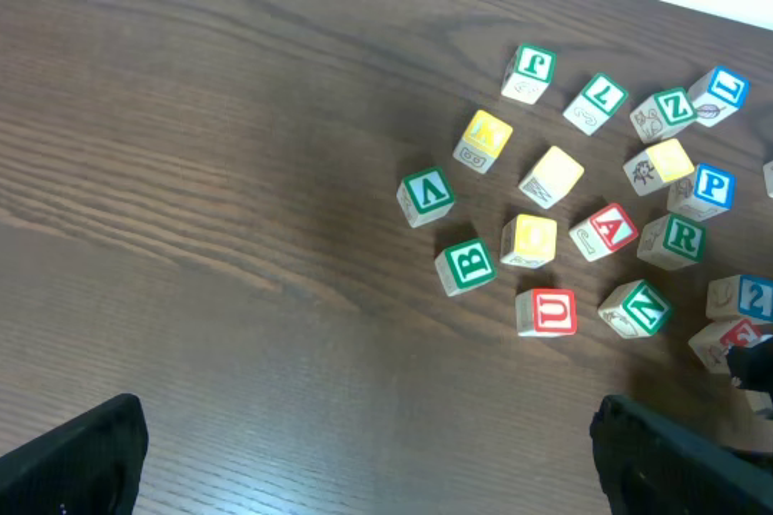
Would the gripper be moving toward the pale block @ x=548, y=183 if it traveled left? Nope.
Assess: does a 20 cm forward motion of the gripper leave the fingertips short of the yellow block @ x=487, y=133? Yep.
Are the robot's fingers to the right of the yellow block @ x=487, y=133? Nope.
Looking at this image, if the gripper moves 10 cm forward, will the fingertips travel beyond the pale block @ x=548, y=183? Nope.
